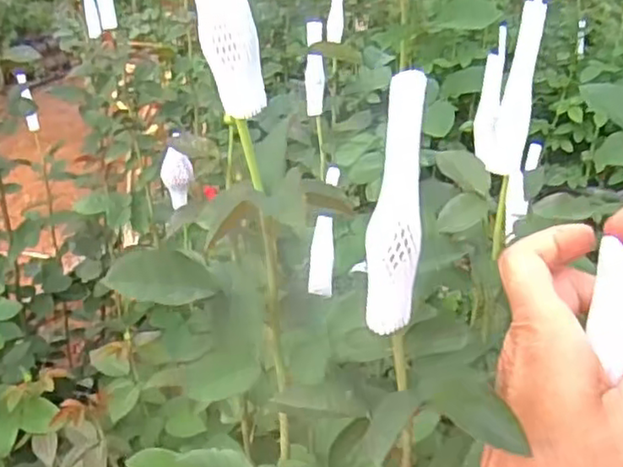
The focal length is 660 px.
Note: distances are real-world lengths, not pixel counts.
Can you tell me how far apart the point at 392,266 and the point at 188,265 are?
12.1 centimetres

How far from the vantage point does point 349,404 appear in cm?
31.0

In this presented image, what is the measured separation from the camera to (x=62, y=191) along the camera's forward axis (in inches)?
49.10

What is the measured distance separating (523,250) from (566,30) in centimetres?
171.6

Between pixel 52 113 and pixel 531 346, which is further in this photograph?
pixel 52 113

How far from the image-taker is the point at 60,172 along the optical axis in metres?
1.235

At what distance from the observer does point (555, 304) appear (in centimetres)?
27.5

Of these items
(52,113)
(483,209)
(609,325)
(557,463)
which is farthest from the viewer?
(52,113)

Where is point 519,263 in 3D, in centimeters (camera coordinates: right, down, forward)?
(9.3, 1.3, 29.6)

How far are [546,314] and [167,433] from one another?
49.1 centimetres

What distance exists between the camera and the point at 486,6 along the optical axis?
1.811m

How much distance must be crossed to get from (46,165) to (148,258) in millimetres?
996

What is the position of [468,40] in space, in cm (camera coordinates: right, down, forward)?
(44.4, -54.5, 186.8)

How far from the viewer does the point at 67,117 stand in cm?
120.3

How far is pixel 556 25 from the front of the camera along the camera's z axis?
181.2cm

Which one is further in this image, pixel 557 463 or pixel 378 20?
pixel 378 20

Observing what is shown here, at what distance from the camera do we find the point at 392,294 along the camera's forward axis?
25.5 centimetres

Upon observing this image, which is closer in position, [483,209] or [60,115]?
[483,209]

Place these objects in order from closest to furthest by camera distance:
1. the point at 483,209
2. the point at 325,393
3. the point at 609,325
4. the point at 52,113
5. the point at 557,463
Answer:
the point at 557,463
the point at 609,325
the point at 325,393
the point at 483,209
the point at 52,113

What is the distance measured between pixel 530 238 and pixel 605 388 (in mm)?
75

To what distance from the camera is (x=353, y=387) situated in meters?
0.312

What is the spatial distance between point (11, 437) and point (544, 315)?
554 mm

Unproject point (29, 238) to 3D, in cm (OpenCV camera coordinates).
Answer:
(-40.7, 0.7, 95.4)
